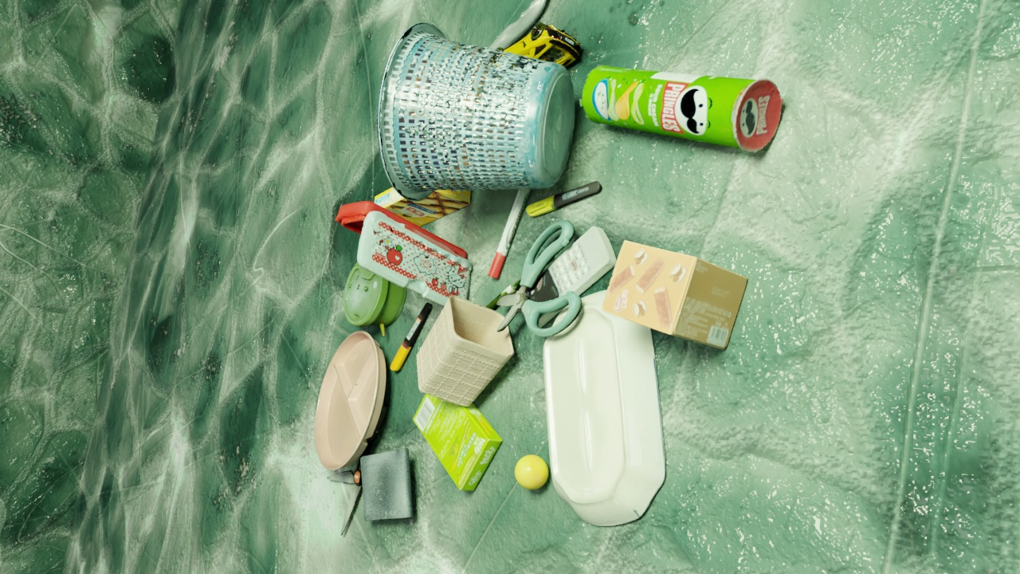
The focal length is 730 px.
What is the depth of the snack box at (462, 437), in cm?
100.2
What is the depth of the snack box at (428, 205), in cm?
112.8
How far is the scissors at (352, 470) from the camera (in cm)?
115.2
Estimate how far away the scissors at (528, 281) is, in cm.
90.7
